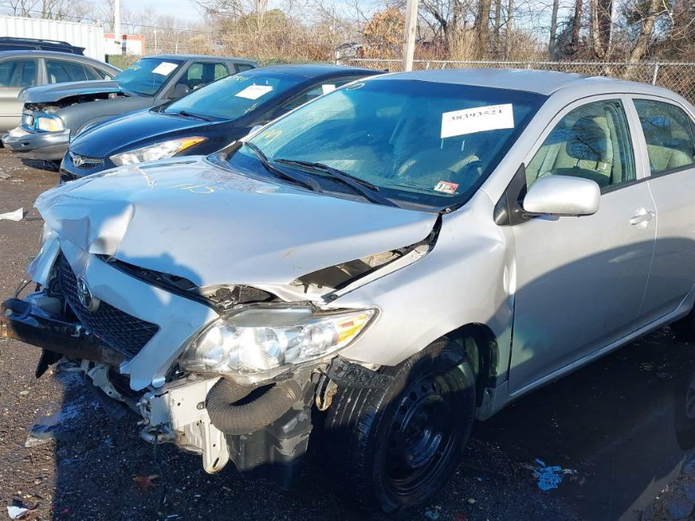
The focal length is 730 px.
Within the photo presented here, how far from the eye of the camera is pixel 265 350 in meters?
2.56

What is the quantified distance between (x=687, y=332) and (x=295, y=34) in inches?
756

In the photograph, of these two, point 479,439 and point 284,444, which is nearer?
point 284,444

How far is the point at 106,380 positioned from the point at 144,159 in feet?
13.7

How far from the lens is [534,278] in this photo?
10.9 feet

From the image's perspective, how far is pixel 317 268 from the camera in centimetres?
264

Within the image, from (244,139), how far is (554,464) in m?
2.53

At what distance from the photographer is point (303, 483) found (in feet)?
10.9

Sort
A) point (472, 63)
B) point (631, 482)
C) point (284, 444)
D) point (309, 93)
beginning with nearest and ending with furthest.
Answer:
1. point (284, 444)
2. point (631, 482)
3. point (309, 93)
4. point (472, 63)

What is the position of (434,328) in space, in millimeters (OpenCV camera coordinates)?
(340, 264, 2852)

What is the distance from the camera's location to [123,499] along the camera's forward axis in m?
3.19

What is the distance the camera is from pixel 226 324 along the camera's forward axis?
2588 mm

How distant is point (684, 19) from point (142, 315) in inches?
601

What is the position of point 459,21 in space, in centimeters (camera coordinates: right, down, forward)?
(335, -714, 2179)

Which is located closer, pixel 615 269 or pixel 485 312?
pixel 485 312

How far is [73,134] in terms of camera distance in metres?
9.66

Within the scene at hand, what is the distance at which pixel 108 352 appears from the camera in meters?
2.85

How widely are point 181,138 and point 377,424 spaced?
481 cm

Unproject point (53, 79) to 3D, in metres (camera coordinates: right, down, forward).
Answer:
(-4.84, -3.00, 12.29)

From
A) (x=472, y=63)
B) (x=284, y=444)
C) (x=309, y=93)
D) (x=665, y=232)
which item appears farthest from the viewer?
(x=472, y=63)

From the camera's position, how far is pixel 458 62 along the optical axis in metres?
12.9

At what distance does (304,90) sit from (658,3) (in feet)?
36.0

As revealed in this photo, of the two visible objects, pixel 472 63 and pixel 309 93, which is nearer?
pixel 309 93
